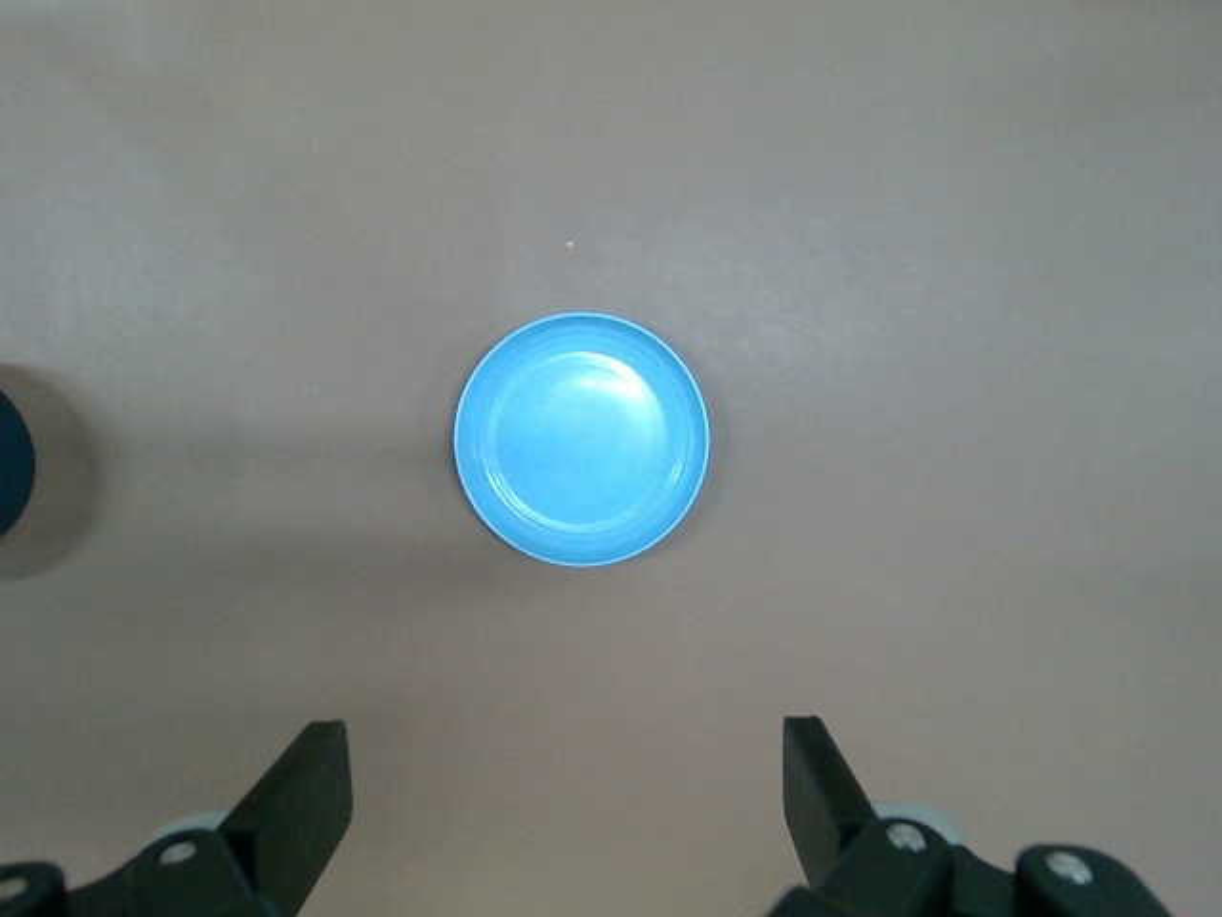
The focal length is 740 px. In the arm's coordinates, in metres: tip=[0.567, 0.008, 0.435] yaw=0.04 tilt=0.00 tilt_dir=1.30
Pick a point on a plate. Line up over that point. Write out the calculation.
Plate: at (583, 419)
Going straight down, the gripper lands at: (596, 475)
Offset right in the image ≈ -0.010 m
Offset up in the image ≈ 0.044 m
Image right, in the arm's axes = (cos(yaw), sin(yaw)) = (cos(0.04), sin(0.04)) = (0.999, 0.040)
Image up, in the arm's axes = (-sin(yaw), cos(yaw)) = (-0.040, 0.999)
Move = offset right × image right + offset up × image up = -0.010 × (0.999, 0.040) + 0.044 × (-0.040, 0.999) = (-0.012, 0.044) m
Target = tip + move = (0.567, 0.008) + (-0.012, 0.044) = (0.555, 0.052) m
Distance to move = √((-0.012)² + 0.044²) = 0.046 m
Lined up before moving (within 0.02 m)? 0.046 ≥ 0.02, so no
